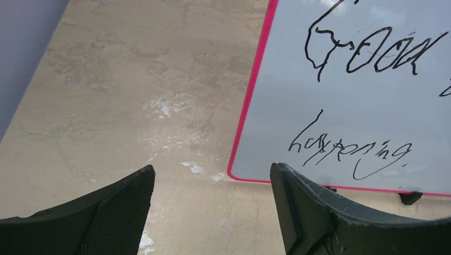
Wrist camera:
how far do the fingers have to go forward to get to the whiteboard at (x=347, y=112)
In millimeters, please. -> Roughly 86 mm.
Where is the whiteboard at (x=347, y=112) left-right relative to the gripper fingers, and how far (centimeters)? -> 12.9 cm to the right.
